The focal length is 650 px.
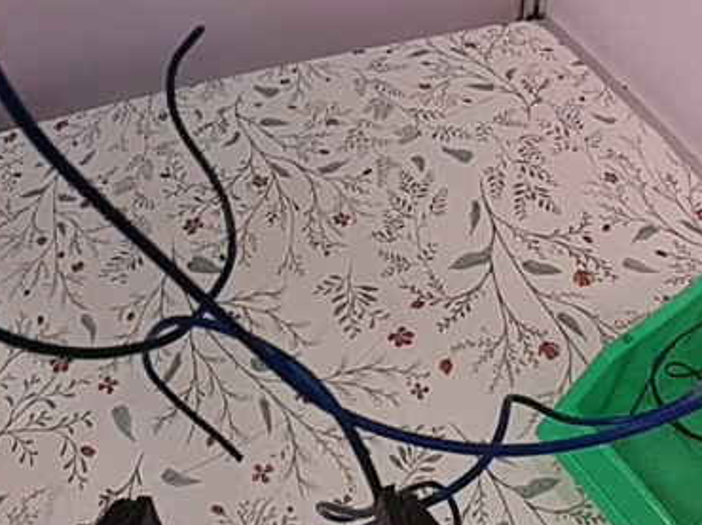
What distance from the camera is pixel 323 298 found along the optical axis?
0.482m

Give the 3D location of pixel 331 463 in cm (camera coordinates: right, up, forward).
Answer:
(-1.0, -12.5, 39.2)

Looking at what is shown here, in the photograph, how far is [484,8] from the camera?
803mm

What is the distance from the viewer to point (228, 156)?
603 mm

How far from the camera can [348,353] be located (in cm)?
44.8

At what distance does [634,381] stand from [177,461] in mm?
296

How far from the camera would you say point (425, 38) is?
738mm

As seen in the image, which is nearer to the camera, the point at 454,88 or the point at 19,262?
the point at 19,262

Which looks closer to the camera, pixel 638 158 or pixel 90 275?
pixel 90 275

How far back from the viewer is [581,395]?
0.350 meters

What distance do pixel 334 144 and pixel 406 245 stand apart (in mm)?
146

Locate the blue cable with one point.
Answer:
(101, 199)

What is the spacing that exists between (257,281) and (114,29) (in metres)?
0.399

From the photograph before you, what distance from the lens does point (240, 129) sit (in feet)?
2.072

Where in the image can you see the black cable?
(205,167)

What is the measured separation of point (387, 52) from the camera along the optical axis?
71.7 centimetres

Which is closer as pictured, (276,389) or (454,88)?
(276,389)

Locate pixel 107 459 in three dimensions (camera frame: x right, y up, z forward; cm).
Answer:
(-15.6, -13.3, 39.3)

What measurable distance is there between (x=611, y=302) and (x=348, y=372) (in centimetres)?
20.4
